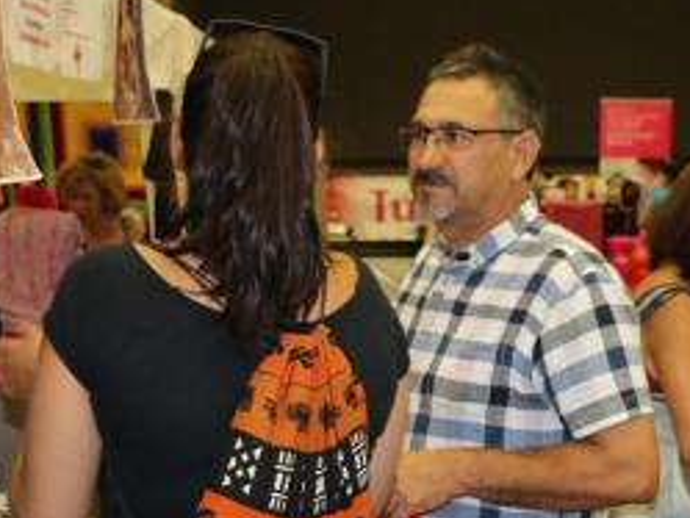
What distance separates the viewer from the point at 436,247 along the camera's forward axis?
2.17m

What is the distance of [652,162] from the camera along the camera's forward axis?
10.9m

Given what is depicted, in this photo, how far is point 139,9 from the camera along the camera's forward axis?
355 cm

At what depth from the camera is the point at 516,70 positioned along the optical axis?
211cm

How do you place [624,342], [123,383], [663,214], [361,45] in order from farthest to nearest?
[361,45] → [663,214] → [624,342] → [123,383]

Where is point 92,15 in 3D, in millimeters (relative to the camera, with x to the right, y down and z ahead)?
(-536, -520, 2934)

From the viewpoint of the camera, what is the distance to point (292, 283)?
1.43 m

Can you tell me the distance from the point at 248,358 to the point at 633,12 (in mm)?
15591

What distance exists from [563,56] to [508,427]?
1471cm

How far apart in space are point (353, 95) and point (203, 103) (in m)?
14.7

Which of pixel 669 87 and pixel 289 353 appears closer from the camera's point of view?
pixel 289 353

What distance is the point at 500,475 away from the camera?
185 cm

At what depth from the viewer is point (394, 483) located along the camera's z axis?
5.78ft

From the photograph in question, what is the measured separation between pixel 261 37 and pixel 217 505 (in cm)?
51

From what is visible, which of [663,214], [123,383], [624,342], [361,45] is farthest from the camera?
[361,45]

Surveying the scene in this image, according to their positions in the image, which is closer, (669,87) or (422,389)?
(422,389)

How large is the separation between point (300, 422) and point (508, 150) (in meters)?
0.79

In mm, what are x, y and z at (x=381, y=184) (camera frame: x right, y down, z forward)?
(348, -702, 12560)

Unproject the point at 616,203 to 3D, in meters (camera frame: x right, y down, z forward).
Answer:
(2.34, -0.48, 11.29)

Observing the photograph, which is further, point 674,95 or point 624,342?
point 674,95

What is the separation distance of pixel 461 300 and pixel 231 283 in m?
0.67

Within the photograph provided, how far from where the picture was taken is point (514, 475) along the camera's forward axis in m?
1.85

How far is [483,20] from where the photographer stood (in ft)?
52.8
